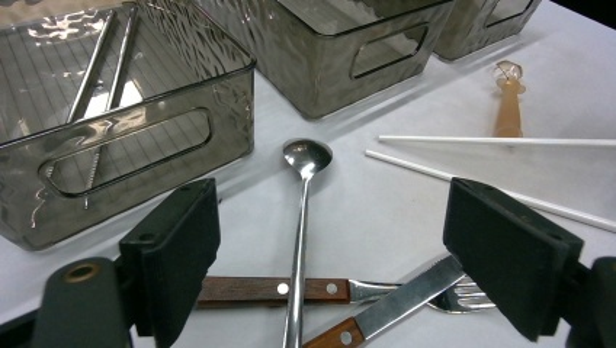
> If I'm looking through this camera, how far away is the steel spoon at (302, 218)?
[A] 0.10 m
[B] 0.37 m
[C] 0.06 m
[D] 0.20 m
[D]
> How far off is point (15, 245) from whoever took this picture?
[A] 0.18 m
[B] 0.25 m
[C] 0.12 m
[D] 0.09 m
[A]
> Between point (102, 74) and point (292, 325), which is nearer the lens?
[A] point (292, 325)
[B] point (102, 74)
[A]
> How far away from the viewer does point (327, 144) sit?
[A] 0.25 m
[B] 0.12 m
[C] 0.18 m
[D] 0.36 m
[A]
